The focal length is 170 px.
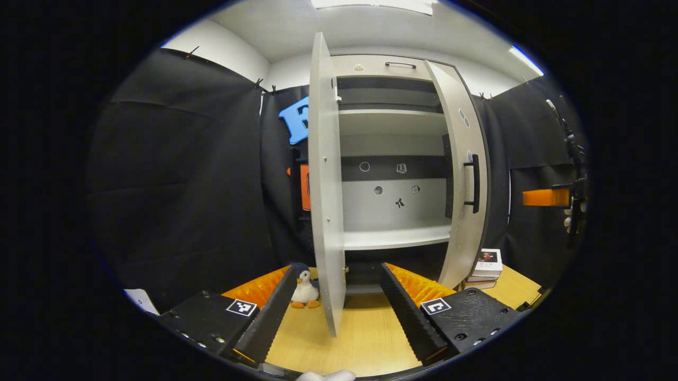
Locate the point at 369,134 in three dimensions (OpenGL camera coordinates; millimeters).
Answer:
(135, 283, -676)

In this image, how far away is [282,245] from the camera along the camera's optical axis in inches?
39.60

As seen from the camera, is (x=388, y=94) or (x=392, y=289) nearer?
(x=392, y=289)

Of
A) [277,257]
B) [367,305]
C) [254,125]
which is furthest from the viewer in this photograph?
[277,257]

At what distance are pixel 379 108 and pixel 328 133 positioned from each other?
53.2 cm

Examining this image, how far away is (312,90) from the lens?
0.196 metres

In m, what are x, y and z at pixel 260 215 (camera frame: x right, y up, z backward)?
(-0.447, -0.151, -0.890)

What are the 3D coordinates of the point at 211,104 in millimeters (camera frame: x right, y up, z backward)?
(-610, 479, -528)

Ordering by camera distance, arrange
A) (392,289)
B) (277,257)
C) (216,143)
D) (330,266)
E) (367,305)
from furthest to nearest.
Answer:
(277,257) → (216,143) → (367,305) → (330,266) → (392,289)

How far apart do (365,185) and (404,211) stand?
0.213 meters

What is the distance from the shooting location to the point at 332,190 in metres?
0.298

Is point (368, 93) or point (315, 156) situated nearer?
point (315, 156)

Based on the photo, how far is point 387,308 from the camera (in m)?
0.470

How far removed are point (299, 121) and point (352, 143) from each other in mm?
479

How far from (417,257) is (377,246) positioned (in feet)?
1.215

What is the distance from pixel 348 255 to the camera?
71.0 cm

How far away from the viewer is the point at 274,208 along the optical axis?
985 millimetres

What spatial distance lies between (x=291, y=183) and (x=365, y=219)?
1.712 feet

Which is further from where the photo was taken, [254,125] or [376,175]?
[254,125]

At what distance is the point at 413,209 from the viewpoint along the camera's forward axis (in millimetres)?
685

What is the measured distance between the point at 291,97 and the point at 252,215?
2.905 ft

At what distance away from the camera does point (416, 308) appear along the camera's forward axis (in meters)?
0.068

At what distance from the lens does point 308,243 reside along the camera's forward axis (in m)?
1.004
